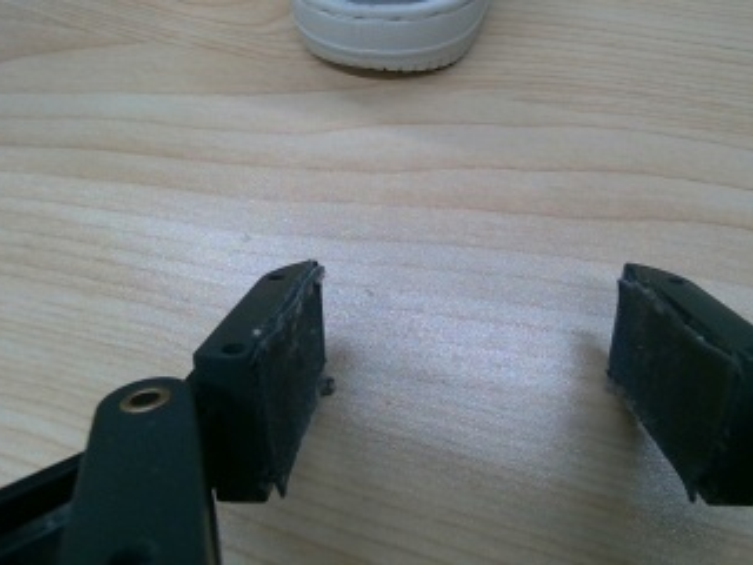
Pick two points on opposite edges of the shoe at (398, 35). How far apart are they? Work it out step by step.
Physical size ≈ 4.9 cm
Edge pixels: (302, 35), (476, 35)
Size in pixels = 476 - 302 = 174 px
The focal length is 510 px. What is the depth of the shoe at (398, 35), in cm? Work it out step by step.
Depth = focal length * physical size / size in pixels = 510 * 4.9 / 174 = 14.4 cm
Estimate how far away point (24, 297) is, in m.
0.114
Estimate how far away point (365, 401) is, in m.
0.103
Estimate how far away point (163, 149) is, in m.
0.135
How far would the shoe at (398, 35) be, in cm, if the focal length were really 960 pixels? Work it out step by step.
Depth = focal length * physical size / size in pixels = 960 * 4.9 / 174 = 27.0 cm
